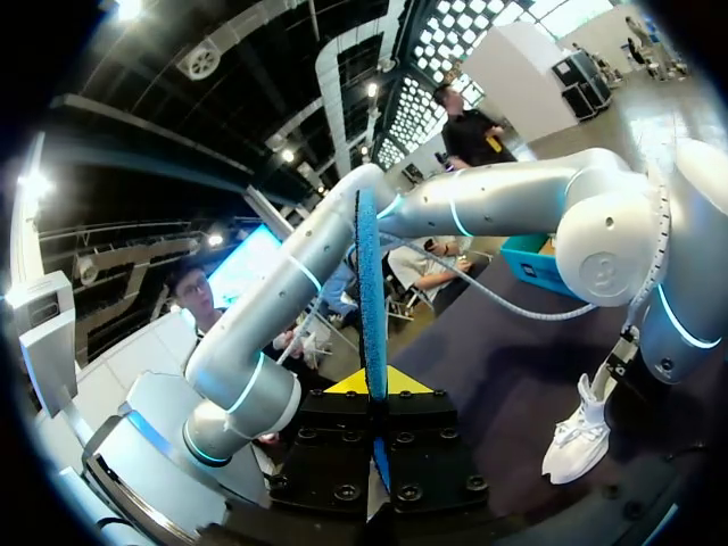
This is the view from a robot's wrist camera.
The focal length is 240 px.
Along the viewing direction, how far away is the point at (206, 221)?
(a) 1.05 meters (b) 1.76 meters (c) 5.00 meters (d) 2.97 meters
c
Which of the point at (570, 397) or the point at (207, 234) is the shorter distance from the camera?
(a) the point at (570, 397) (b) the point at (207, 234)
a
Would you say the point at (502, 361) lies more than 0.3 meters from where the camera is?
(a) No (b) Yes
b
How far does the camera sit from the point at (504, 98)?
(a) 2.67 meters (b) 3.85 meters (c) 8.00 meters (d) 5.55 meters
b
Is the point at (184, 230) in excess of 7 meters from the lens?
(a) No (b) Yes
a
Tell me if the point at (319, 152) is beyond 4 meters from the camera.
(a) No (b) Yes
b
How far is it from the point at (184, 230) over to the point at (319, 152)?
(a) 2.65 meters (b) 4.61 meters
b
